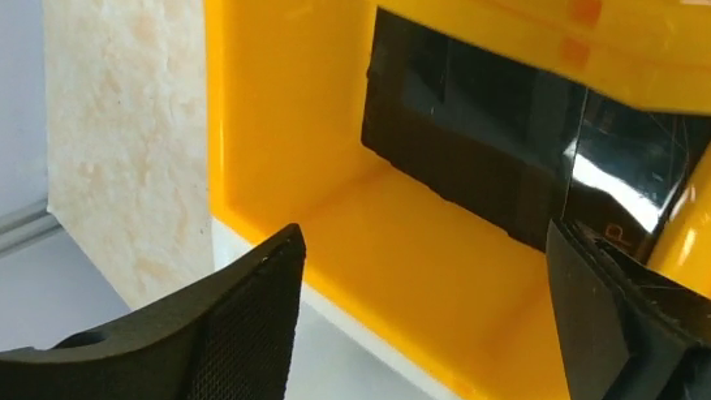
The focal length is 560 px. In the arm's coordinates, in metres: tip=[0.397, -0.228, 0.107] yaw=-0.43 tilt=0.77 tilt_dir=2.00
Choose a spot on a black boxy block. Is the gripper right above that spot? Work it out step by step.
Black boxy block: at (485, 129)
Going straight down, the gripper lands at: (556, 149)
Gap right in the image ≈ -0.029 m
Gap up in the image ≈ 0.002 m
Image right, in the arm's axes = (cos(yaw), sin(yaw)) = (cos(-0.43), sin(-0.43)) = (0.909, -0.417)
Image up, in the arm's axes = (-sin(yaw), cos(yaw)) = (0.417, 0.909)
Move = gap right * image right + gap up * image up = -0.029 * (0.909, -0.417) + 0.002 * (0.417, 0.909) = (-0.026, 0.014) m
Target = tip + move = (0.397, -0.228) + (-0.026, 0.014) = (0.371, -0.214) m
Distance to move = sqrt((-0.026)^2 + 0.014^2) = 0.030 m
Lined up (within 0.02 m)? 0.030 >= 0.02, so no
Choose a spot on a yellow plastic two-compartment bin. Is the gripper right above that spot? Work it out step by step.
Yellow plastic two-compartment bin: at (263, 110)
Going straight down, the gripper lands at: (556, 149)
Gap right in the image ≈ -0.093 m
Gap up in the image ≈ 0.013 m
Image right, in the arm's axes = (cos(yaw), sin(yaw)) = (cos(-0.43), sin(-0.43)) = (0.909, -0.417)
Image up, in the arm's axes = (-sin(yaw), cos(yaw)) = (0.417, 0.909)
Move = gap right * image right + gap up * image up = -0.093 * (0.909, -0.417) + 0.013 * (0.417, 0.909) = (-0.079, 0.051) m
Target = tip + move = (0.397, -0.228) + (-0.079, 0.051) = (0.318, -0.177) m
Distance to move = sqrt((-0.079)^2 + 0.051^2) = 0.094 m
Lined up (within 0.02 m)? 0.094 >= 0.02, so no
